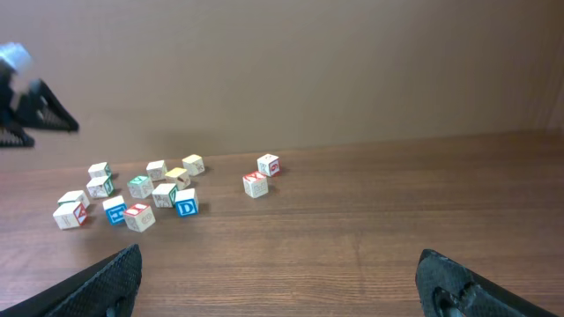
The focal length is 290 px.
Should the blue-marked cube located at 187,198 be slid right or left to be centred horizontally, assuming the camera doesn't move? Right
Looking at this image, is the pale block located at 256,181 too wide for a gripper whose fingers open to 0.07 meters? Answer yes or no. No
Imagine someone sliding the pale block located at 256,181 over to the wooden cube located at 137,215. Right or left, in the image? Left
